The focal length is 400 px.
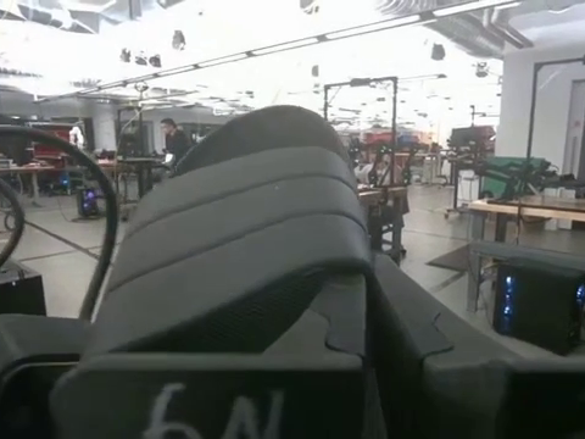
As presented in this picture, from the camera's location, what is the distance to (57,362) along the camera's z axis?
159 mm

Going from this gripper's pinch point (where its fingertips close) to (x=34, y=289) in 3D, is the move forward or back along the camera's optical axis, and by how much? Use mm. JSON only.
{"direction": "forward", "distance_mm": 1780}

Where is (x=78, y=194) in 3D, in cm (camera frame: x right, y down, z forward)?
(-264.3, -31.3, 507.5)

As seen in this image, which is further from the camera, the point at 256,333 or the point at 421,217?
the point at 421,217

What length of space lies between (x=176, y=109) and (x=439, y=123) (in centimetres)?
328.7

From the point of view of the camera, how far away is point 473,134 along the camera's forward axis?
4276mm

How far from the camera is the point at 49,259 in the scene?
12.029 feet

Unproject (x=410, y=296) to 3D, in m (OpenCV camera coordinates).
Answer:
(0.024, 0.016, 0.080)

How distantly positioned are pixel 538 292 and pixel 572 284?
0.199m

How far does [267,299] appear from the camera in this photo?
9.0cm

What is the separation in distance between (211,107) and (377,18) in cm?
228.9

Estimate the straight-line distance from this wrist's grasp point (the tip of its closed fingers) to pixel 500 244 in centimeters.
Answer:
293.5

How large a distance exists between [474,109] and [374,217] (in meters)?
2.280

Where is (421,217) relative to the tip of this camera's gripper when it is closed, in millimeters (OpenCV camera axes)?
(1655, -44, 4899)

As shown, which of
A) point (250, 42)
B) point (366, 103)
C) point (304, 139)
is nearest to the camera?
point (304, 139)

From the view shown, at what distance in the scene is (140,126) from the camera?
5.113 metres

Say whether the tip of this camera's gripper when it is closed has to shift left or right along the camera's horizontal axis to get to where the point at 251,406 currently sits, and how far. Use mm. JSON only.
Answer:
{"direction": "left", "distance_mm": 22}

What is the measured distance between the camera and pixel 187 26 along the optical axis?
479.3cm

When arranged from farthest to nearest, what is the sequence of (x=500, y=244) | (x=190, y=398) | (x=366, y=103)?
1. (x=366, y=103)
2. (x=500, y=244)
3. (x=190, y=398)

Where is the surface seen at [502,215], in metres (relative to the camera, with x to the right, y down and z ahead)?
(1.522, -0.032, 2.739)

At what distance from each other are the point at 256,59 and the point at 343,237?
17.043 ft

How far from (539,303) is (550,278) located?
0.556ft

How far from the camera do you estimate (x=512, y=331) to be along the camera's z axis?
8.091ft

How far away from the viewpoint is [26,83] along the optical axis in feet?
15.901

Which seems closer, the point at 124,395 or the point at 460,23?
the point at 124,395

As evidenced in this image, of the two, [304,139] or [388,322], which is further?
[304,139]

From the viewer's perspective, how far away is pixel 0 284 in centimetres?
174.0
